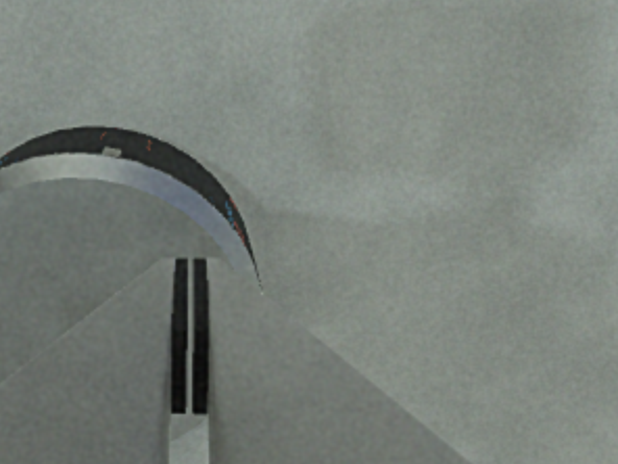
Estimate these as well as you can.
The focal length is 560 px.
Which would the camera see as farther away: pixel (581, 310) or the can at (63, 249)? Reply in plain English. Pixel (581, 310), by depth.
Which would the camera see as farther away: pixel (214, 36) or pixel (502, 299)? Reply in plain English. Pixel (502, 299), by depth.
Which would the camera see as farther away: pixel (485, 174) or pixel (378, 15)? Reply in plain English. Pixel (485, 174), by depth.
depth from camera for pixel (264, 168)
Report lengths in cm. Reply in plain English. The camera is 15.5 cm from pixel (264, 168).
